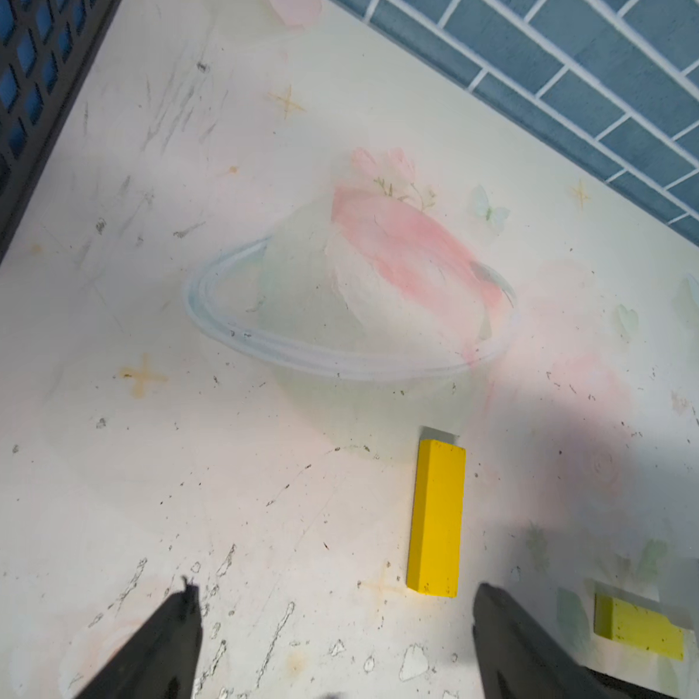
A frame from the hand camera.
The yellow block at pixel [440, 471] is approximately 3.2cm in width.
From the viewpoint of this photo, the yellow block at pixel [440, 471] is 26.4cm away.
